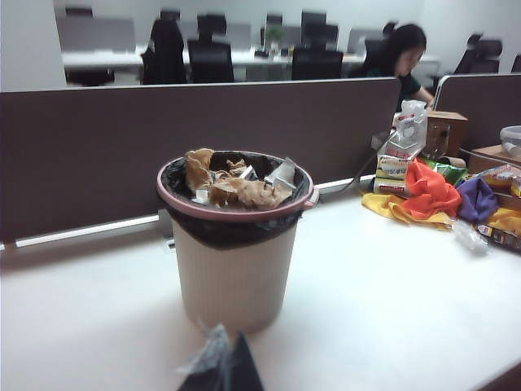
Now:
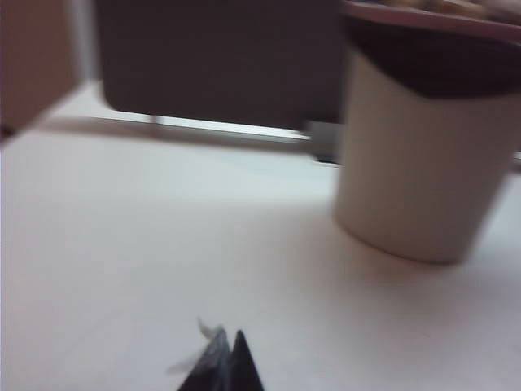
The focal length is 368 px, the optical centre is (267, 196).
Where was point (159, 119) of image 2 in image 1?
[14, 242]
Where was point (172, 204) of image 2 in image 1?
[50, 350]
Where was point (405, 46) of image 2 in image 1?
[193, 225]
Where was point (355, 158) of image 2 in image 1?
[187, 278]
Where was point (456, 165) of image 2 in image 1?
[248, 278]
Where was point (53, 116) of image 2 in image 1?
out of view
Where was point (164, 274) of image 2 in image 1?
out of view
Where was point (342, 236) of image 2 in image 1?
[194, 329]
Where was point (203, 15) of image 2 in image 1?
[34, 152]
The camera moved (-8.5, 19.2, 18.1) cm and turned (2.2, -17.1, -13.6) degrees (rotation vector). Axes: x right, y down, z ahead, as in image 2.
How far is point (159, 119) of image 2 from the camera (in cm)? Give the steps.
In image 1: (14, 242)
Lens distortion: small
With the camera's turn undone = (14, 242) rotated by (-2.2, 17.1, 13.6) degrees = (146, 208)
Parallax in y = 208 - 119 = 89 px
Pixels from centre = 208 - 196 = 12 px
Depth = (focal length · move down - pixels from centre · move ahead) / parallax = (368 · 19.2 - 12 · 18.1) / 89 = (7065.6 - 217.2) / 89 = 6848.4 / 89 = 76.9 cm
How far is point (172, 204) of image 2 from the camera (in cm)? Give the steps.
In image 1: (50, 350)
Lens distortion: small
With the camera's turn undone = (50, 350) rotated by (-2.2, 17.1, 13.6) degrees = (150, 309)
Parallax in y = 309 - 204 = 105 px
Pixels from centre = 309 - 196 = 113 px
Depth = (focal length · move down - pixels from centre · move ahead) / parallax = (368 · 19.2 - 113 · 18.1) / 105 = (7065.6 - 2045.3) / 105 = 5020.3 / 105 = 47.8 cm
